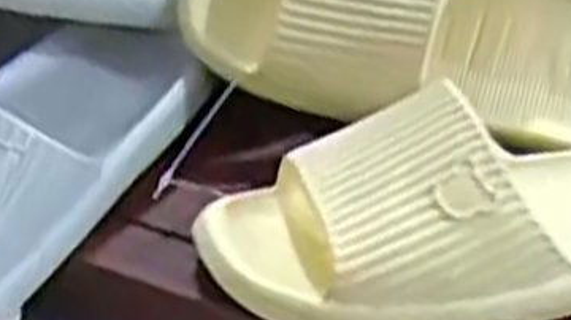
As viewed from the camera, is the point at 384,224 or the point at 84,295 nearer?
the point at 384,224

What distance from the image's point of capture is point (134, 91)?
590mm

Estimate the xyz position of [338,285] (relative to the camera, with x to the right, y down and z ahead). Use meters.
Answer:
(0.020, 0.049, 0.466)

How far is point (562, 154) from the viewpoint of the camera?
1.800 feet

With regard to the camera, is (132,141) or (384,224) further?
(132,141)

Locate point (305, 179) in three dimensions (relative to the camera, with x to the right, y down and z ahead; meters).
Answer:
(0.008, 0.008, 0.503)

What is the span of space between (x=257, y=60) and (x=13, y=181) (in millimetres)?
131

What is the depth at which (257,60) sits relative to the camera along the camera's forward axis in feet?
1.829

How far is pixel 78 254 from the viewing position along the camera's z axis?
531mm

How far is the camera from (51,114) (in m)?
0.593

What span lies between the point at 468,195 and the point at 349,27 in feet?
0.358

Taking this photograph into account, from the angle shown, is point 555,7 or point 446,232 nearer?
point 446,232

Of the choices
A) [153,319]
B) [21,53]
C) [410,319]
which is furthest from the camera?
[21,53]

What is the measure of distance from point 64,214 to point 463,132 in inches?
6.69

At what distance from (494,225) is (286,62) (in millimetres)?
136

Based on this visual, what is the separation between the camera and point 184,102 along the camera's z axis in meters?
0.572

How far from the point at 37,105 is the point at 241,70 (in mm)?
104

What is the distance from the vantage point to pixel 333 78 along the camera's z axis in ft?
1.798

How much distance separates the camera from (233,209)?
1.701ft

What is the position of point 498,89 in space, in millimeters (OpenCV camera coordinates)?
(102, -34, 582)

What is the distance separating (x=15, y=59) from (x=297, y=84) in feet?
0.456

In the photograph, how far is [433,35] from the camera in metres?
0.533

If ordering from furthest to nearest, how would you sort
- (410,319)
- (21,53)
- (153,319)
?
(21,53)
(153,319)
(410,319)
